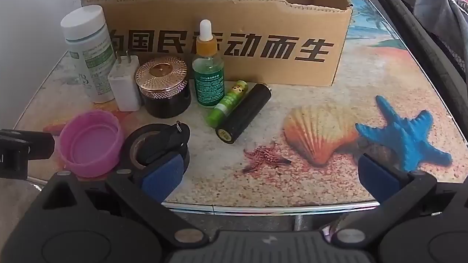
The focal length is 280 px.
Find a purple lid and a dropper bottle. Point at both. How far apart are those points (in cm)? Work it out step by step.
Purple lid: at (91, 141), depth ≈ 24.0 cm
Dropper bottle: at (207, 62), depth ≈ 26.4 cm
Offset in the image plane ≈ 14.8 cm
Depth offset = 26.4 − 24.0 = 2.4 cm
Total distance = √(offset in the image plane² + depth offset²) = √(14.8² + 2.4²) = 15.0 cm
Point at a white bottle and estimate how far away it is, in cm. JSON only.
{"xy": [85, 29], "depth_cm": 22.6}
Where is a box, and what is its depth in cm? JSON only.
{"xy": [279, 13], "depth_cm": 26.8}
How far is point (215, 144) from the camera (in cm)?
26.3
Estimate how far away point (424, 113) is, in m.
0.317
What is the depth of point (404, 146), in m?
0.276
